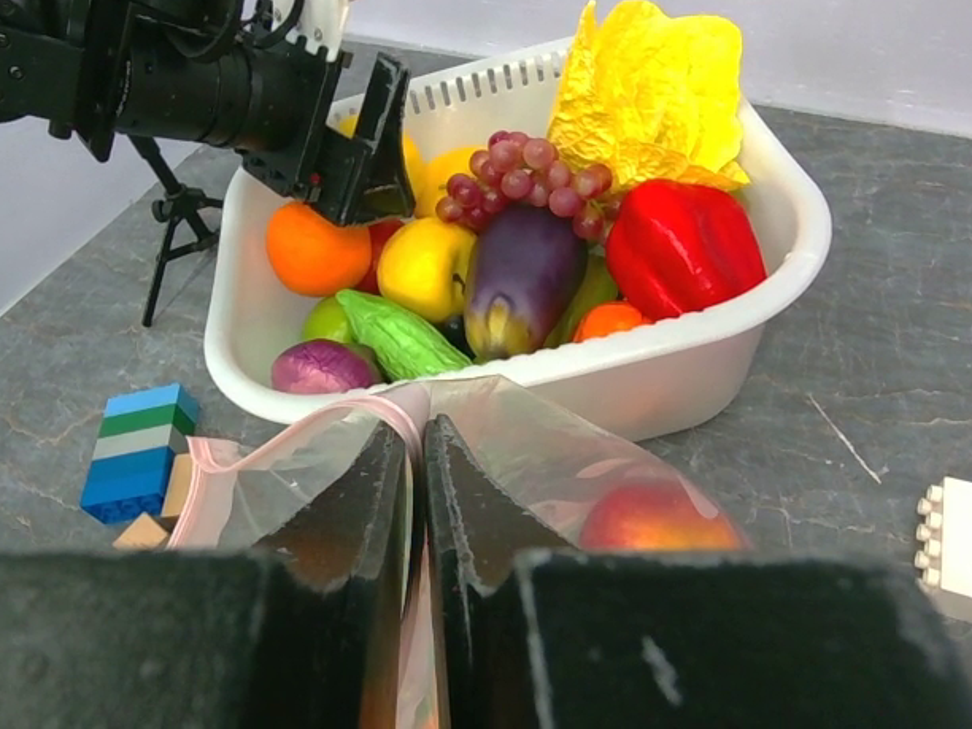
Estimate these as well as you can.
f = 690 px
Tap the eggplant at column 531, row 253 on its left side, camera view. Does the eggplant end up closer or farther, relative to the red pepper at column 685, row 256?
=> Closer
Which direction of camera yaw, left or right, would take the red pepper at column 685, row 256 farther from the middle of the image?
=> Left
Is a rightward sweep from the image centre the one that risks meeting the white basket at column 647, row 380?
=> Yes
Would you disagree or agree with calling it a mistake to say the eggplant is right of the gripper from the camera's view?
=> Disagree
